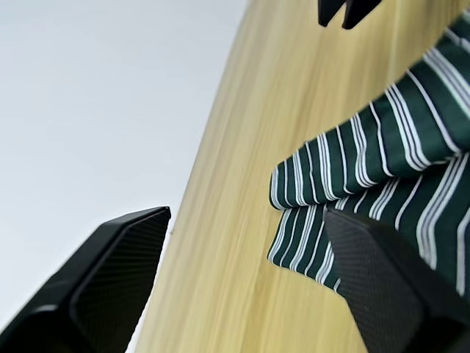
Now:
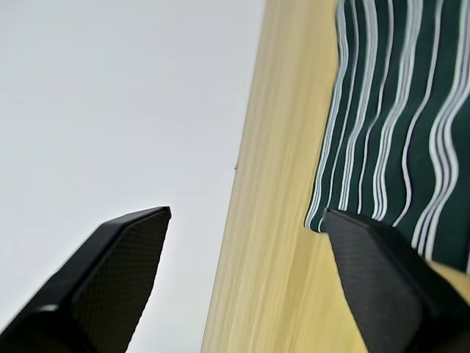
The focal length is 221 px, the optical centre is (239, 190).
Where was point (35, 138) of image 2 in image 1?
out of view
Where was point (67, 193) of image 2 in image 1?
out of view
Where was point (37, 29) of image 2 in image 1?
out of view
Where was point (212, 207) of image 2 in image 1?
hidden
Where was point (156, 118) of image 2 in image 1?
[86, 184]
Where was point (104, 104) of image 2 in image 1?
[25, 164]
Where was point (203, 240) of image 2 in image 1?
hidden
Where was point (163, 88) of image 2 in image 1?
[101, 156]
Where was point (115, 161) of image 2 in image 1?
[23, 228]
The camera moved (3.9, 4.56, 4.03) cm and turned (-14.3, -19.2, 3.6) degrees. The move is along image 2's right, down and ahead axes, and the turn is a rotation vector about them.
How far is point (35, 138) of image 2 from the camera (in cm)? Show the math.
In image 1: out of view, so can't triangulate
Depth ≈ 55.3 cm
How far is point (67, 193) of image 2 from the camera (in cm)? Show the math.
In image 1: out of view, so can't triangulate
Depth ≈ 59.2 cm
